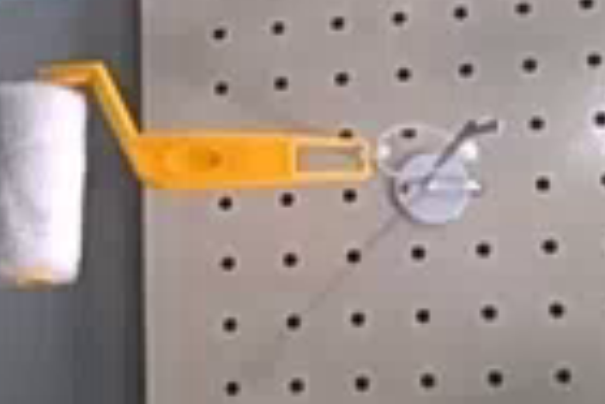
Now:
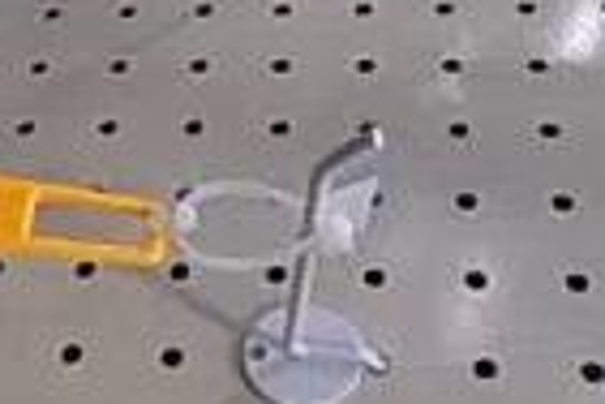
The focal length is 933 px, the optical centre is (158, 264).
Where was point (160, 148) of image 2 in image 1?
[318, 45]
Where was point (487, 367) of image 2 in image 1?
[543, 182]
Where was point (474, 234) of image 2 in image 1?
[534, 89]
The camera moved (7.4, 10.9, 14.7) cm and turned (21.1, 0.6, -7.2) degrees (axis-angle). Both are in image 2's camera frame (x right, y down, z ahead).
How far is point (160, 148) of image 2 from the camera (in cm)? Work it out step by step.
Same point in image 1: (318, 45)
Lens distortion: small
With the camera's turn undone = (318, 45) rotated by (-21.1, -0.6, 7.2) degrees = (310, 413)
Parallax in y = 413 - 148 = 265 px
Pixels from centre = 413 - 264 = 149 px
Depth = (focal length * move down - pixels from centre * move ahead) / parallax = (933 * 10.9 - 149 * 14.7) / 265 = (10169.7 - 2190.3) / 265 = 7979.4 / 265 = 30.1 cm
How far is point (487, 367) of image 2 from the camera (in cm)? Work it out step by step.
Same point in image 1: (543, 182)
Lens distortion: small
With the camera's turn undone = (543, 182) rotated by (-21.1, -0.6, 7.2) degrees = (534, 583)
Parallax in y = 583 - 367 = 216 px
Pixels from centre = 583 - 264 = 319 px
Depth = (focal length * move down - pixels from centre * move ahead) / parallax = (933 * 10.9 - 319 * 14.7) / 216 = (10169.7 - 4689.3) / 216 = 5480.4 / 216 = 25.4 cm
